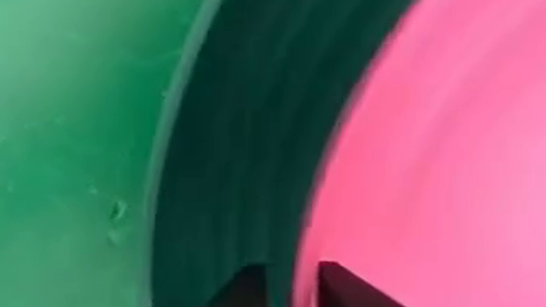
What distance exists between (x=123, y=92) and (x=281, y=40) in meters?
0.045

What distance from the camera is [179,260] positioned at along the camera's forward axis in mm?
141

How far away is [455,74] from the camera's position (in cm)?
12.8

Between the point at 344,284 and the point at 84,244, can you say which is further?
the point at 84,244

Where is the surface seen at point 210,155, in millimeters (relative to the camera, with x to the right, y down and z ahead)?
(-16, 1, 136)

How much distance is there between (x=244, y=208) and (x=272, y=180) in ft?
0.034

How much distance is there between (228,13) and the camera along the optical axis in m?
0.132

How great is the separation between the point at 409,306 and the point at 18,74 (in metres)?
0.118

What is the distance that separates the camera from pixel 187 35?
0.463ft

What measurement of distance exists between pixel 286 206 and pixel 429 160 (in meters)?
0.037

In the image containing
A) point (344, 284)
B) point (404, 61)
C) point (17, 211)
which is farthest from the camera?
point (17, 211)

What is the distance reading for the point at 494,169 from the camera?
0.456 feet

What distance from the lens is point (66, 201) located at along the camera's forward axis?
146 millimetres

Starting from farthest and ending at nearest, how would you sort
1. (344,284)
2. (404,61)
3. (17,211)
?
(17,211)
(404,61)
(344,284)

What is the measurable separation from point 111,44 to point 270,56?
42 millimetres

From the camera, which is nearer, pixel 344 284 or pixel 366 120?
pixel 344 284

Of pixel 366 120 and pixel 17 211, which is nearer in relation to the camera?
pixel 366 120

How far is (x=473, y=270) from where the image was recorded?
0.469 ft

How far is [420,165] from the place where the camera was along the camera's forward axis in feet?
0.431

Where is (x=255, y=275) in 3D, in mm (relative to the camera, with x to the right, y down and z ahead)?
(-3, 22, 96)

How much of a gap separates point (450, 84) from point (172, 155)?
0.070 meters

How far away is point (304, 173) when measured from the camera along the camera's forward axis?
0.457 ft

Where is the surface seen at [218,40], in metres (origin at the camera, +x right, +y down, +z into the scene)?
(-0.014, -0.028, 0.133)
